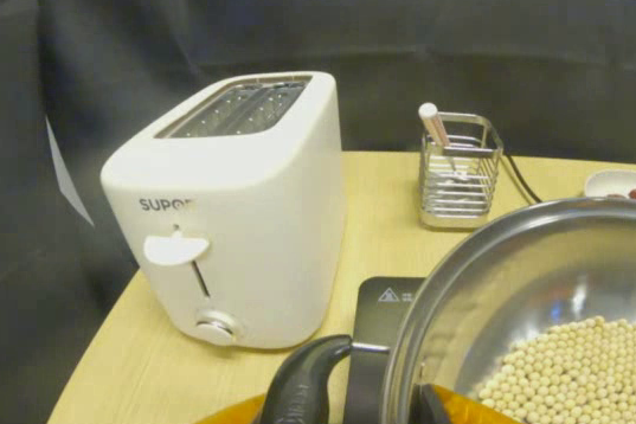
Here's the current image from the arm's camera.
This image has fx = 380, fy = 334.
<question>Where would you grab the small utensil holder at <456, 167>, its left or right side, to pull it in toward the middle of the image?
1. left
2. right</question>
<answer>1</answer>
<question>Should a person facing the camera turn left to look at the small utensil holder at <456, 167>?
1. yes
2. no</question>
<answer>1</answer>
